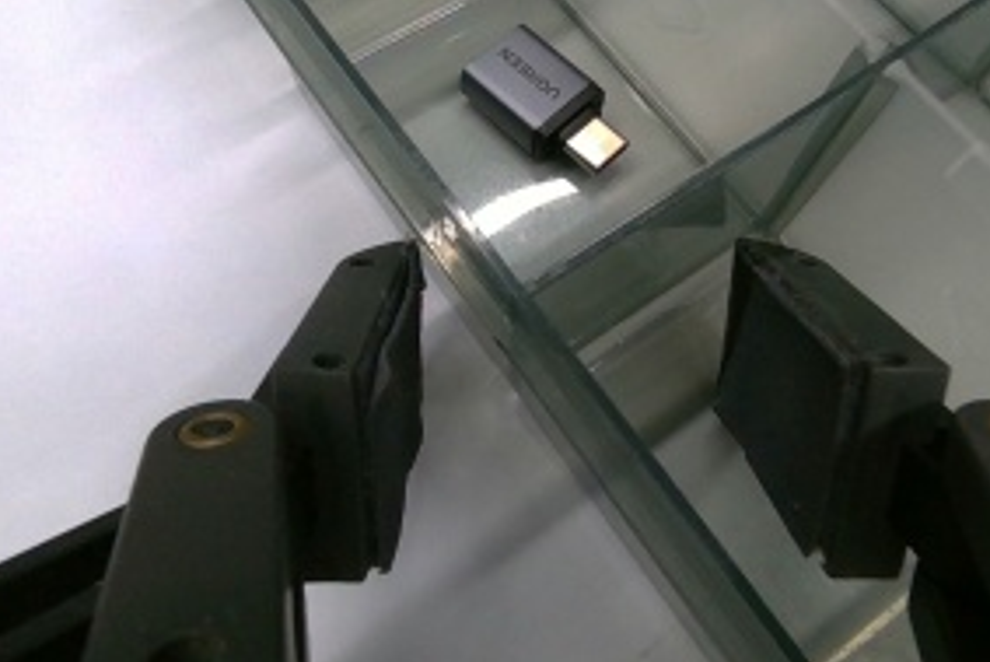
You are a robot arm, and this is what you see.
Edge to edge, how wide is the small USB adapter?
1.5 centimetres or so.
